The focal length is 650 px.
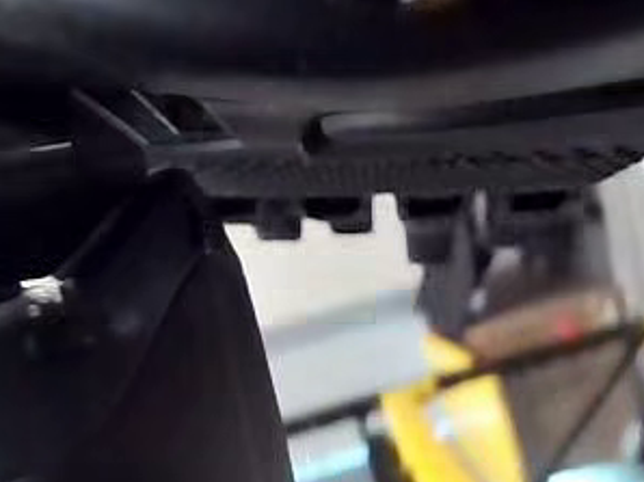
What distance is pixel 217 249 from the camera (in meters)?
0.076

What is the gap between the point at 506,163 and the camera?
76 millimetres

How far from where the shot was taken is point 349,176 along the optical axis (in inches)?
3.12

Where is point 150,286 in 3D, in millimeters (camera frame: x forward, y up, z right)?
(62, -4, -16)

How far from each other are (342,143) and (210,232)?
0.019m

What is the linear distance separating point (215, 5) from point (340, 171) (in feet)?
0.095

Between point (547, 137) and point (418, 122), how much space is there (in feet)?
0.047

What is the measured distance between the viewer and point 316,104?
0.063 m

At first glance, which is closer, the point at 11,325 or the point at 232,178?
the point at 11,325

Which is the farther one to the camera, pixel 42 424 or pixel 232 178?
pixel 232 178

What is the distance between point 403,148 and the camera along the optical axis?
2.86 inches

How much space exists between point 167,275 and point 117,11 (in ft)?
0.081

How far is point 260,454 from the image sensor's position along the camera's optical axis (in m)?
0.074

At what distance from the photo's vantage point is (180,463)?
0.200 feet

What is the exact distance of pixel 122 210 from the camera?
67 millimetres

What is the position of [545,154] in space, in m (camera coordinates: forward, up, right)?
(0.074, 0.009, 0.025)

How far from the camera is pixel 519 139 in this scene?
7.1 cm

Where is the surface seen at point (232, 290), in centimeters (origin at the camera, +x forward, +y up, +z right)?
(7.6, -0.6, -1.1)

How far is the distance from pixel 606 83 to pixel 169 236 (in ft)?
0.146

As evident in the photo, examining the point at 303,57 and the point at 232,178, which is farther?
the point at 232,178
